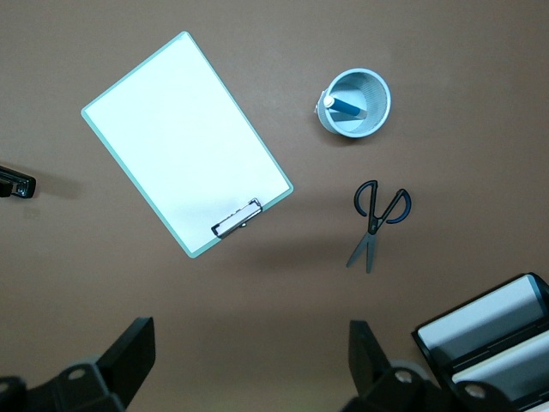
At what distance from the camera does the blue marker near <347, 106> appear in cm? 47.0 cm.
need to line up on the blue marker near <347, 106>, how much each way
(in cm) 11.5 cm to the right / 16.6 cm up.
